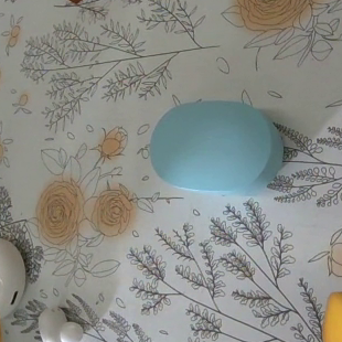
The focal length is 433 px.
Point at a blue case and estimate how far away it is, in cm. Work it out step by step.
Location: (218, 147)
Endpoints: (150, 143), (283, 149)
Apparent size = √((283 − 150)² + (149 − 143)²) = 133 px
Physical size ≈ 6.0 cm
Distance from the camera = focal length × physical size / apparent size = 433 × 6.0 / 133 = 19.5 cm
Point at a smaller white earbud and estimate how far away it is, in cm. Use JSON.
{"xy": [62, 330], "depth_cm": 23.1}
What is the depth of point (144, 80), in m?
0.245
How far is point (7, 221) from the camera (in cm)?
28.7
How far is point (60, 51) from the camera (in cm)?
29.0
